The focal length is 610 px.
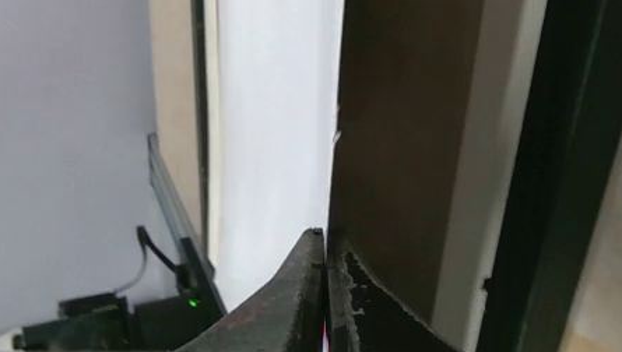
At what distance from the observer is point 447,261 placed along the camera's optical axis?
0.621 ft

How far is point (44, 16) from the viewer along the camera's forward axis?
26.19 inches

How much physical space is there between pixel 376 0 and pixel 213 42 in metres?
0.25

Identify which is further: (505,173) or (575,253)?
(505,173)

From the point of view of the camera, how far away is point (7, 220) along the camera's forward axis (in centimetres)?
77.1

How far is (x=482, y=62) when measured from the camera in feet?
0.55

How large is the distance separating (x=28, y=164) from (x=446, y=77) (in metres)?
0.68

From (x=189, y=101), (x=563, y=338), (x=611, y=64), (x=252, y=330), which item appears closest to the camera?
(x=252, y=330)

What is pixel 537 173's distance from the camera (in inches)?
5.78

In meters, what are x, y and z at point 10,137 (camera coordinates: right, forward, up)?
(-0.350, 0.719, 0.045)

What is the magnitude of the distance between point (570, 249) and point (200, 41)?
34.9 centimetres

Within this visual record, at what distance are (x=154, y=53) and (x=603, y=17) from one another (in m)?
0.61

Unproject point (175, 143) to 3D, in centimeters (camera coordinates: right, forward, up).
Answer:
(-13.9, 63.2, 3.4)

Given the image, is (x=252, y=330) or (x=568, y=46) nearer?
(x=252, y=330)

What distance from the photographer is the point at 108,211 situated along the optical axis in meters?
0.82

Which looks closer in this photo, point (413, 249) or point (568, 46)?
point (568, 46)

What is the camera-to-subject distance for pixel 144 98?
29.86 inches

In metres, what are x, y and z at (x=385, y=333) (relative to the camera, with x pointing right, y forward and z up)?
(0.010, 0.085, -0.022)

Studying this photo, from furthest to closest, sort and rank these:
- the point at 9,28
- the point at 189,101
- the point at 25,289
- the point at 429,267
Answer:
1. the point at 25,289
2. the point at 9,28
3. the point at 189,101
4. the point at 429,267

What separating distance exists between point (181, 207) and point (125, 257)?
0.850 ft

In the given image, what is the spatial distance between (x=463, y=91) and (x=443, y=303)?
67mm

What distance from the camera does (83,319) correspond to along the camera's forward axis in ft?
1.68

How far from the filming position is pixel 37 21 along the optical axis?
0.67 meters
